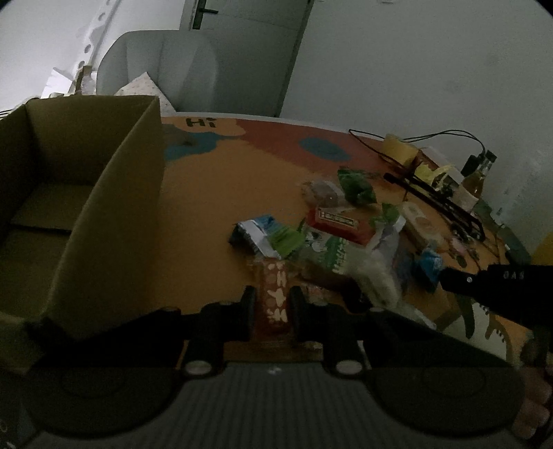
How much greater is the camera distance to the counter @ (207, 207) than to the narrow brown packet @ (275, 294) (centimetres)? Number only.
Answer:
11.3
Please tell me the depth of the open box @ (80, 193) as seen from the camera. Give it in centimetres. Number only.
Answer:
19.9
what is distance of the spot at (96, 109) to the camera
Give it in centimetres. Number only.
Answer:
16.4
Find the distance between the counter @ (207, 207) and the spot at (129, 122). Give it in centimetres. Number only.
Answer:
11.2
Camera-wise, the spot at (253, 238) or the spot at (263, 286), which is closer?
Answer:
spot at (263, 286)
Relative to the camera, is the spot at (271, 192) nearer than the spot at (129, 122)? Answer yes or no.
Answer:
No
If I drew a straight line from the spot at (96, 109) to the spot at (263, 286), how long would it be (centimetres)? Number only.
Answer:
20.2
